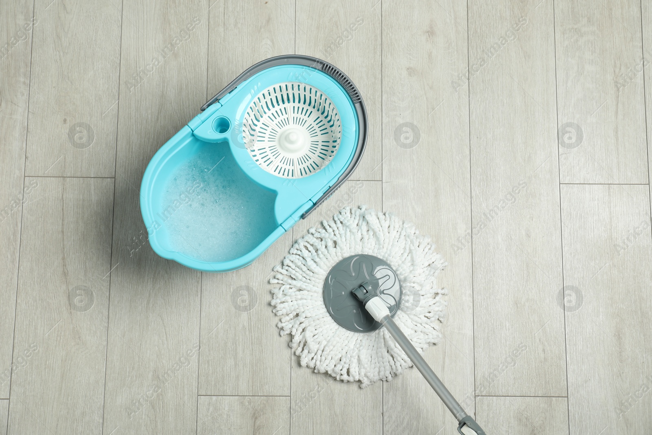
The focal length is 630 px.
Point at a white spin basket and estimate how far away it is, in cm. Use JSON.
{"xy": [292, 130], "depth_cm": 121.8}
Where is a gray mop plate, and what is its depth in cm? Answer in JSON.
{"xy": [352, 281], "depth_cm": 125.7}
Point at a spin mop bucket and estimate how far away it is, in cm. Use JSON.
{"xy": [254, 162], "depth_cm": 115.4}
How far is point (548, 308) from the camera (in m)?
1.299
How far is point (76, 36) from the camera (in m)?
1.340
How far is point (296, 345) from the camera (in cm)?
126.5
